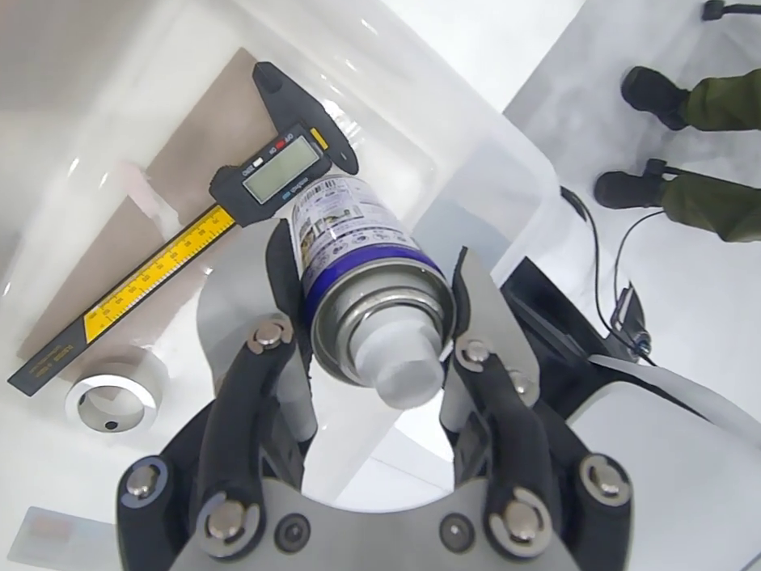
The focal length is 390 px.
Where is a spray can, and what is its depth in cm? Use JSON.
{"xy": [337, 226], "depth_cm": 12.8}
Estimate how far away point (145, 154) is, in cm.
19.7
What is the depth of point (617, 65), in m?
1.045
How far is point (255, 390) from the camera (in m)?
0.083
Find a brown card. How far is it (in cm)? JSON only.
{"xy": [141, 234], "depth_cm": 20.9}
